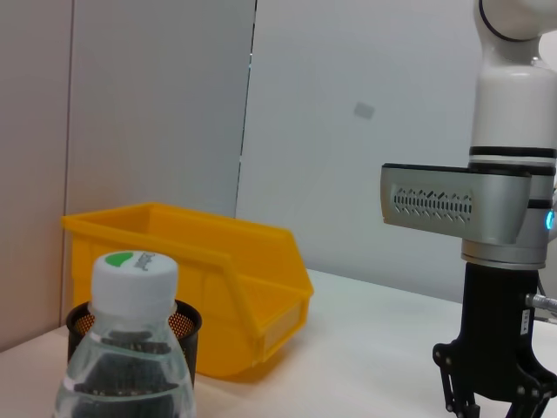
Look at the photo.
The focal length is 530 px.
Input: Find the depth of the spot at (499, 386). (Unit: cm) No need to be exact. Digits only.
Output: 37
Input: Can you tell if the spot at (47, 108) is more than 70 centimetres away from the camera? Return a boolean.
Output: false
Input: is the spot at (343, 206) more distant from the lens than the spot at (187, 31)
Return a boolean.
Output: true
